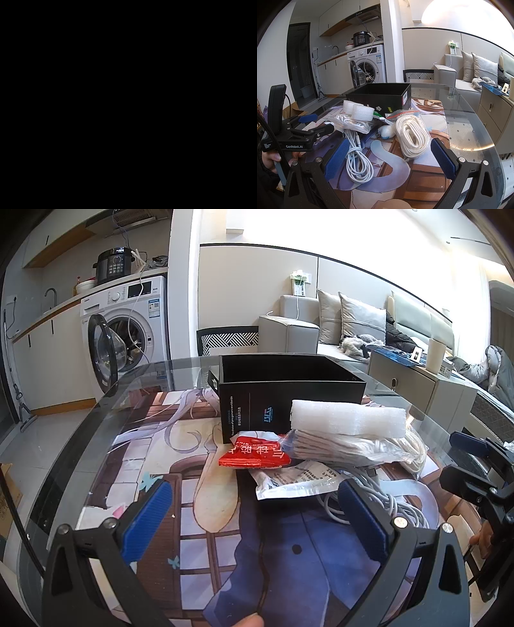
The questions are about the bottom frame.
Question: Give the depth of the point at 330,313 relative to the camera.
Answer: around 131.4 centimeters

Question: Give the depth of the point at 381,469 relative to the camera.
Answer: around 19.2 centimeters

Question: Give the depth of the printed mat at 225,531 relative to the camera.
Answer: around 13.7 centimeters

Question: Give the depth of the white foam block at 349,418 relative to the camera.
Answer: around 13.1 centimeters

